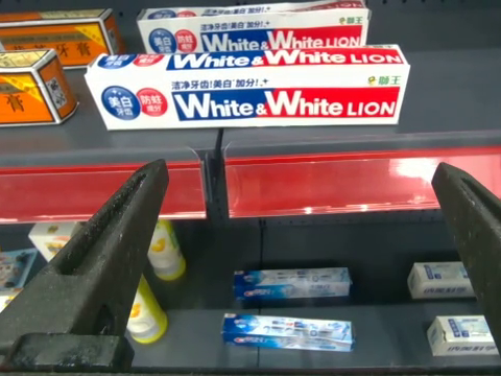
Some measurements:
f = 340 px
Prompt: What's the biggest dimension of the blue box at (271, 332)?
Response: My estimate is 20.5 cm.

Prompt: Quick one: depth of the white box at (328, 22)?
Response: Somewhere near 30.4 cm.

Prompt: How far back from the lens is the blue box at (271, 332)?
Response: I'd say 53.2 cm.

